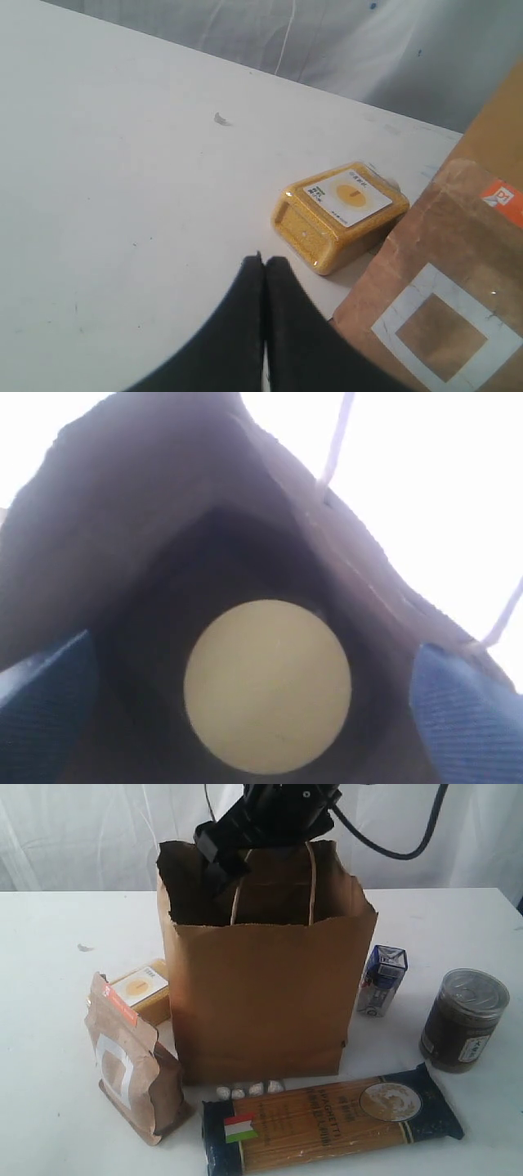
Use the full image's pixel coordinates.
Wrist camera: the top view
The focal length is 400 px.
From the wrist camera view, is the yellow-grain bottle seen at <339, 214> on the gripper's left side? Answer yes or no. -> no
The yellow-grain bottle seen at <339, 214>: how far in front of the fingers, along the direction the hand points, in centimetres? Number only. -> 23.6
